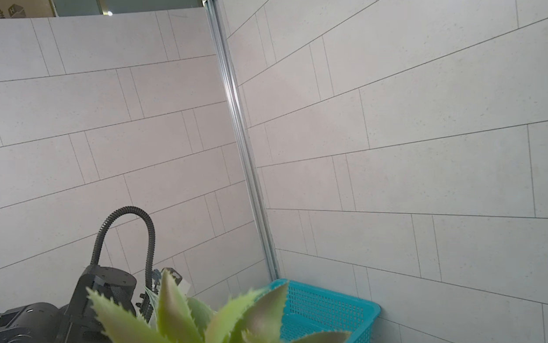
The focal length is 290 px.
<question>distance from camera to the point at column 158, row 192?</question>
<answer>Approx. 78.1 cm.</answer>
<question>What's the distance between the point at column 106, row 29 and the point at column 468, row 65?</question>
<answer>Approx. 77.7 cm.</answer>
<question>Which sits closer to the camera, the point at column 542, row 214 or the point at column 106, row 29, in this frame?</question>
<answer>The point at column 542, row 214.</answer>
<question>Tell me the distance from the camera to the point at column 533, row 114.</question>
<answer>Approx. 47.2 cm.</answer>
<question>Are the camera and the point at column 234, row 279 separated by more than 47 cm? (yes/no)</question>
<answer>Yes.</answer>
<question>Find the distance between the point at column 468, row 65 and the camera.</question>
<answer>Approx. 51.0 cm.</answer>
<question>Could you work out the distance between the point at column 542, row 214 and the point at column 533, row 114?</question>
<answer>Approx. 13.4 cm.</answer>
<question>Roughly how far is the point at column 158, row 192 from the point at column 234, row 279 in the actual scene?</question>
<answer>Approx. 35.2 cm.</answer>
